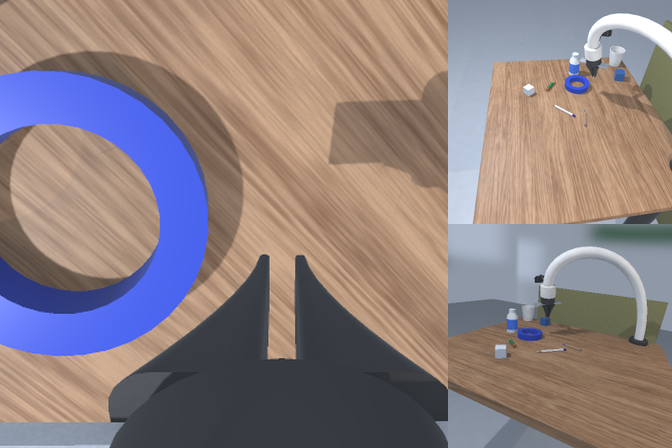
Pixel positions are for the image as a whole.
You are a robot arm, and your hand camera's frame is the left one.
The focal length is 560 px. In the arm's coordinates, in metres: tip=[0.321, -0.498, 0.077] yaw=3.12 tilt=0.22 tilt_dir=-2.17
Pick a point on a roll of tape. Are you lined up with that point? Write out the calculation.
Roll of tape: at (174, 188)
Going straight down, the gripper lands at: (258, 203)
Offset right in the picture: about -0.034 m
Offset up in the picture: about 0.012 m
Picture right, in the arm's axes = (cos(yaw), sin(yaw)) = (cos(3.12), sin(3.12)) = (-1.000, 0.022)
Picture up, in the arm's axes = (-sin(yaw), cos(yaw)) = (-0.022, -1.000)
Move = offset right * picture right + offset up * picture up = -0.034 * (-1.000, 0.022) + 0.012 * (-0.022, -1.000) = (0.034, -0.013) m
Goal = tip + move = (0.321, -0.498) + (0.034, -0.013) = (0.355, -0.511) m
Distance to move = sqrt(0.034^2 + (-0.013)^2) = 0.036 m
Lined up (within 0.02 m)? 0.036 >= 0.02, so no
